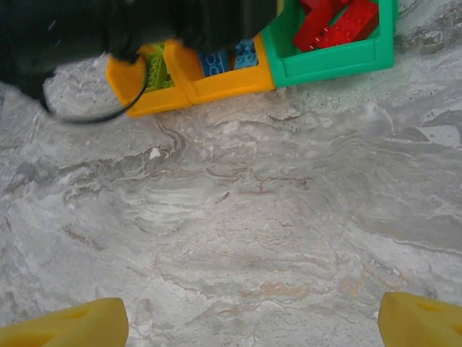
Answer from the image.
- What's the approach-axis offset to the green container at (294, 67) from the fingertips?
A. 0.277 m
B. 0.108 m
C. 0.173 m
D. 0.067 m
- A
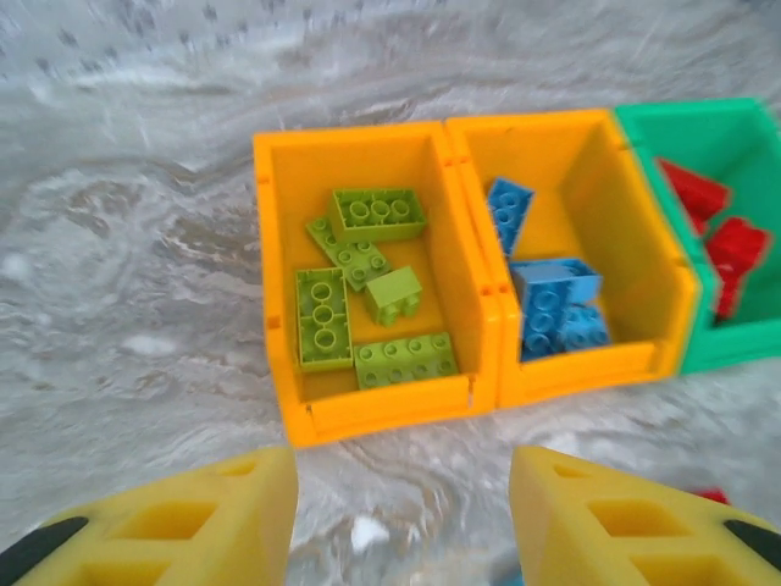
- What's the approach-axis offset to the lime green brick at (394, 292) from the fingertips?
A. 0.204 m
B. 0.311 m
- A
